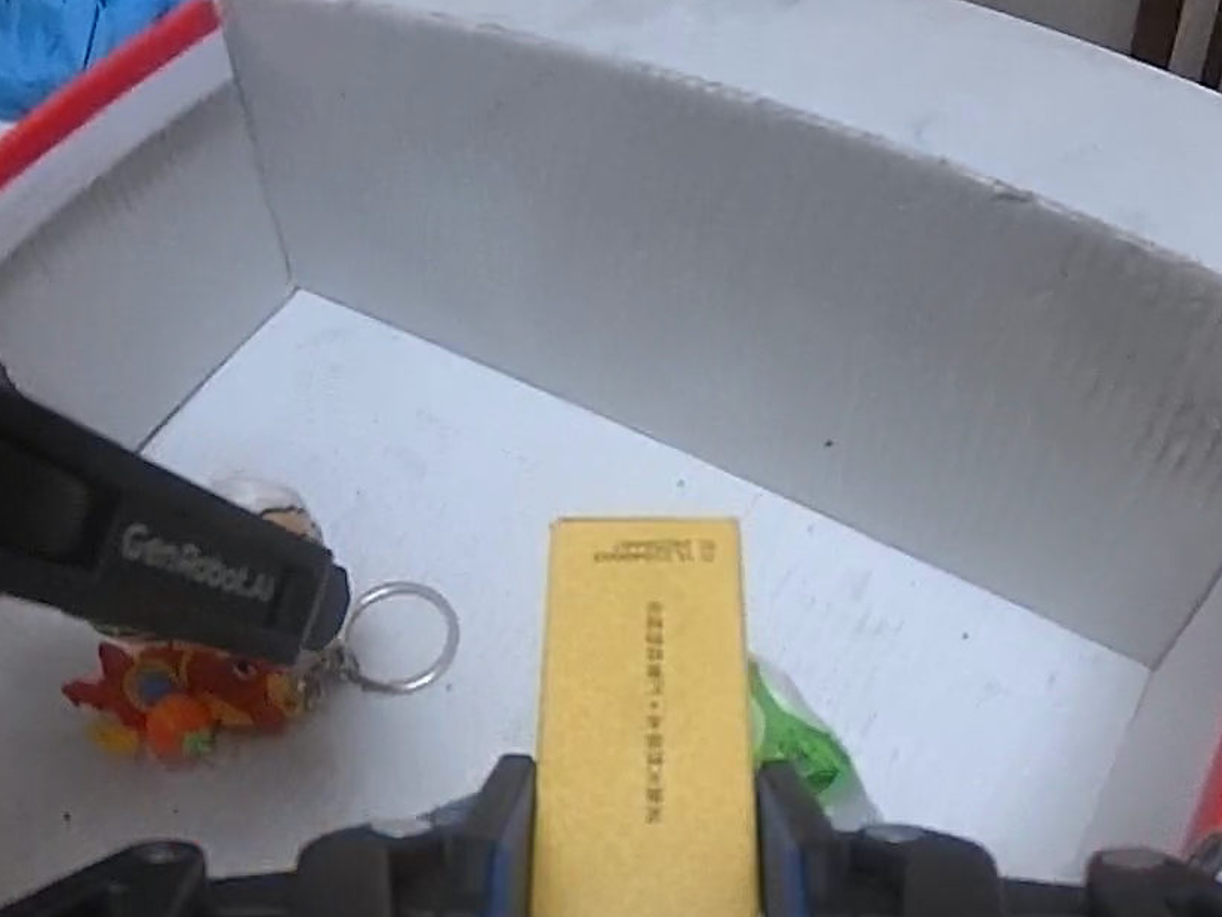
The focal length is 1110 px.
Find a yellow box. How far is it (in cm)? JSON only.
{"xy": [648, 819], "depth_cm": 13.3}
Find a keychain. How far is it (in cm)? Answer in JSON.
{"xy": [162, 699], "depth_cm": 23.4}
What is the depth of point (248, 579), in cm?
13.4
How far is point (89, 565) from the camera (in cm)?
10.8
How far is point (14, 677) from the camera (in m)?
0.252
